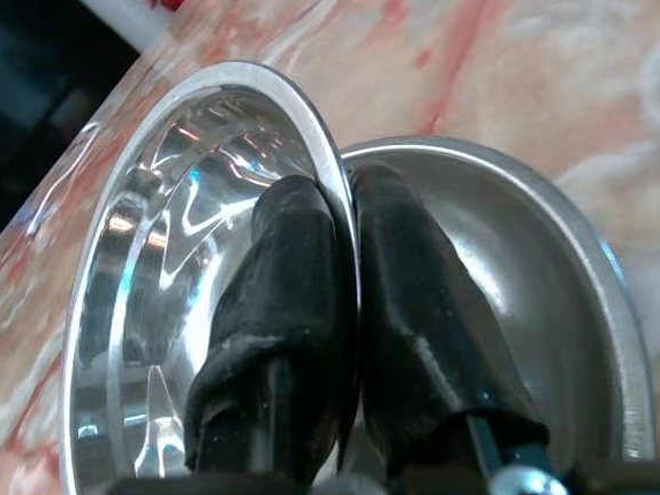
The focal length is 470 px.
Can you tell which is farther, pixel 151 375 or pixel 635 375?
pixel 151 375

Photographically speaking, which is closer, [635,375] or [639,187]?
[635,375]

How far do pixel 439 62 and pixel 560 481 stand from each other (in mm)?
222

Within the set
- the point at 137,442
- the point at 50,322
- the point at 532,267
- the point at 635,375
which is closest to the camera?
the point at 635,375

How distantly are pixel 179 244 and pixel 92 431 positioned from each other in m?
0.072

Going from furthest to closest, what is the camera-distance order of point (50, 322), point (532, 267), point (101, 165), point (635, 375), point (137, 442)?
point (101, 165) → point (50, 322) → point (137, 442) → point (532, 267) → point (635, 375)

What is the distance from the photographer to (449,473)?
0.061 m

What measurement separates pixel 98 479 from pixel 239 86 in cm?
13.4

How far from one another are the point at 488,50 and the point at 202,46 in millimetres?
437

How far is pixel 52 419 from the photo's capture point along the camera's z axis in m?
0.313

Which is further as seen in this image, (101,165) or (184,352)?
(101,165)

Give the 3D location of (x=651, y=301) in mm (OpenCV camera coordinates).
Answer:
(82, 14, 119)

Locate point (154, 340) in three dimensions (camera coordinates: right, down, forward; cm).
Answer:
(-6.6, 3.5, 17.4)

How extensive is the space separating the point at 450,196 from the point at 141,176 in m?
0.106

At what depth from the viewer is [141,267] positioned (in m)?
0.177

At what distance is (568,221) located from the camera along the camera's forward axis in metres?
0.125

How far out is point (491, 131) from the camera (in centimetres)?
19.3

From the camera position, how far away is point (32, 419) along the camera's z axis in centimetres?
33.0

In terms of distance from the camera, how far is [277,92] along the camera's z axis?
0.340 feet

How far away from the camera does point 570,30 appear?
198mm

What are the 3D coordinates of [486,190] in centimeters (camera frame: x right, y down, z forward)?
(4.9, -1.8, 14.7)

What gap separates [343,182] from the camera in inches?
3.20

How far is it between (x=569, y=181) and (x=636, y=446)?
0.302 ft
